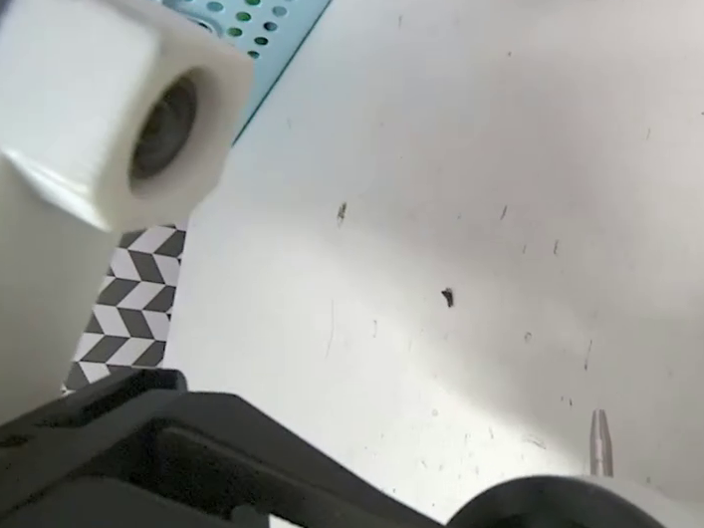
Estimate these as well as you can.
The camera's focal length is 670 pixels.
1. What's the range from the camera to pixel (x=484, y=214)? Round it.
roughly 23 cm
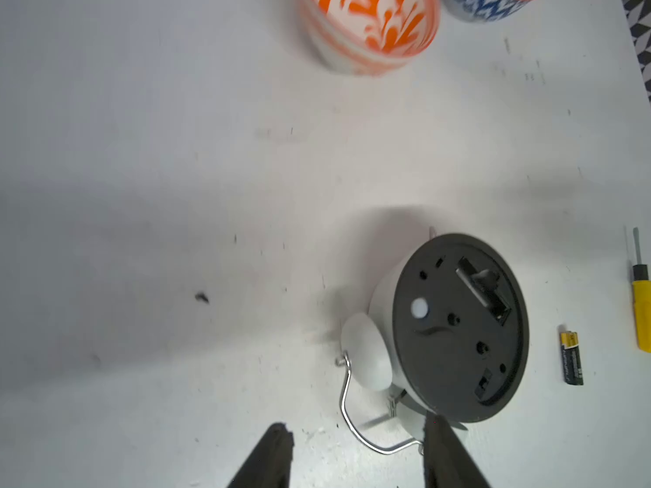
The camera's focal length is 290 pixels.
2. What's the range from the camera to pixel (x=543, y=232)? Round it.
roughly 32 cm
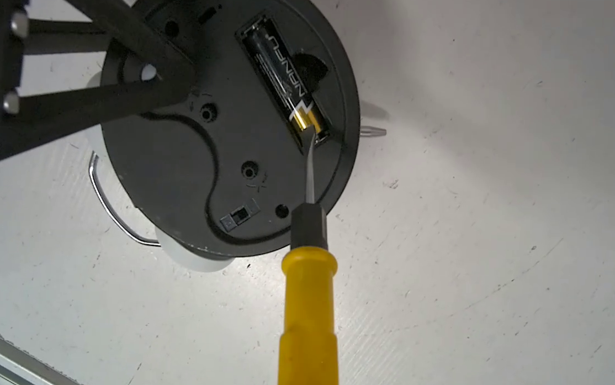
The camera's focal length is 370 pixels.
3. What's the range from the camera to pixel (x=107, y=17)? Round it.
roughly 12 cm
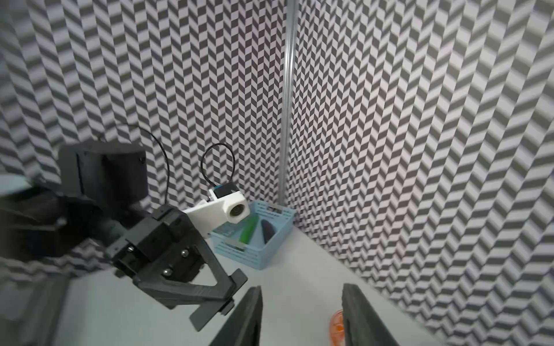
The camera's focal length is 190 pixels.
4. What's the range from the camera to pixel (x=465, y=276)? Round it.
roughly 43 cm
